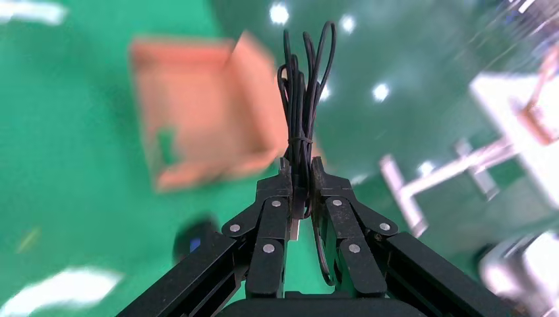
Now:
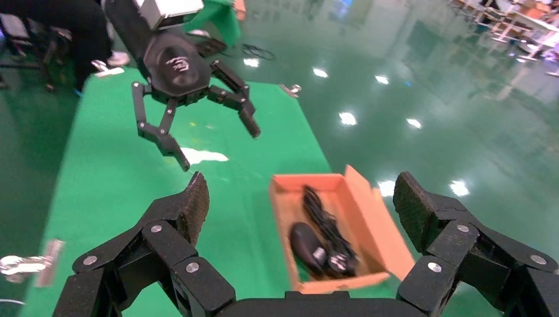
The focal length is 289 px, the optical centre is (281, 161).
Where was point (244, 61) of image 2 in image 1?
out of view
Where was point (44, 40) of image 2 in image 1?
out of view
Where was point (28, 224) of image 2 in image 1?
out of view
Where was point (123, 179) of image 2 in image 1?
out of view
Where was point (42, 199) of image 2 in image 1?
out of view
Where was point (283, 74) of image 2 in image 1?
out of view
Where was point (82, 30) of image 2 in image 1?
out of view
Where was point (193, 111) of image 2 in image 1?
out of view
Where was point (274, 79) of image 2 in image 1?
out of view
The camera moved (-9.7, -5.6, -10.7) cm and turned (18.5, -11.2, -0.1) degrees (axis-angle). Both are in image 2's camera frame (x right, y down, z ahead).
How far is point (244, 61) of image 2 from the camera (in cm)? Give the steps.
Match in image 1: out of view, so can't triangulate
Depth ≈ 258.0 cm
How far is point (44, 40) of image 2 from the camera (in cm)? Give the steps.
Match in image 1: out of view, so can't triangulate
Depth ≈ 165.4 cm
